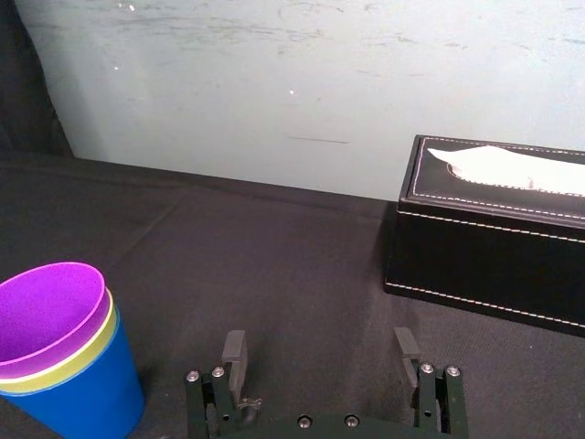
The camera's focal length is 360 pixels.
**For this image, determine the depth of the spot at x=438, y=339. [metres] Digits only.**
0.273

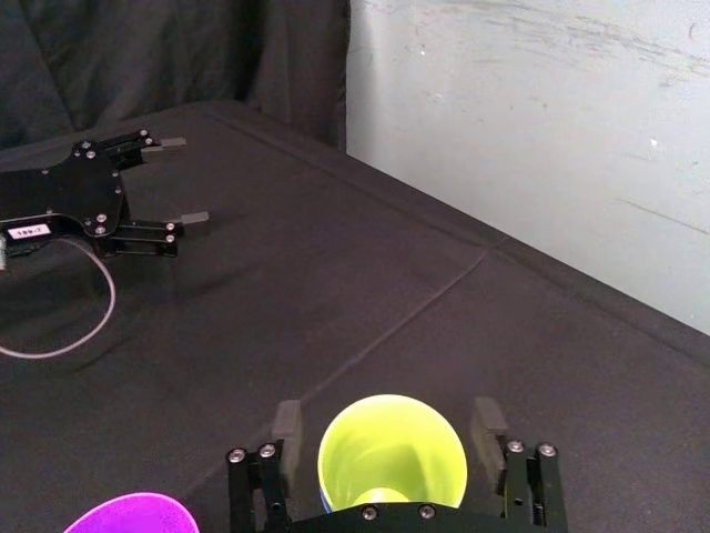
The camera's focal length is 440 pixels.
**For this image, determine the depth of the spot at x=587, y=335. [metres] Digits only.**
0.366

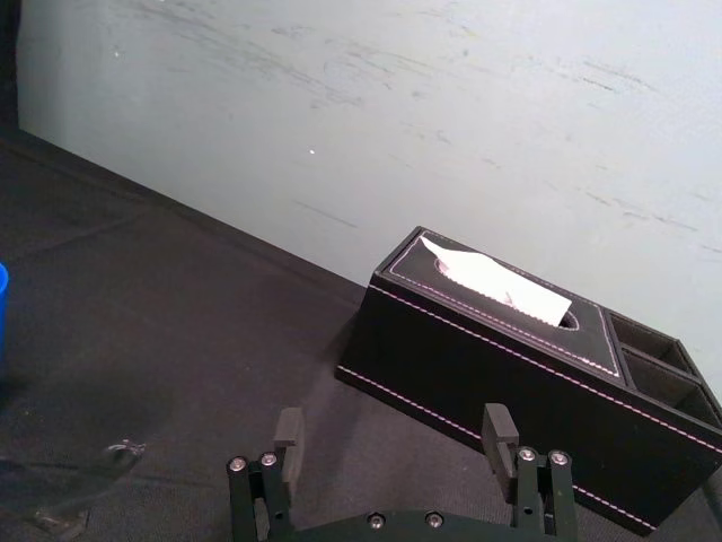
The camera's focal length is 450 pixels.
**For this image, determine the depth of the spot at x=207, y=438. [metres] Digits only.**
0.259

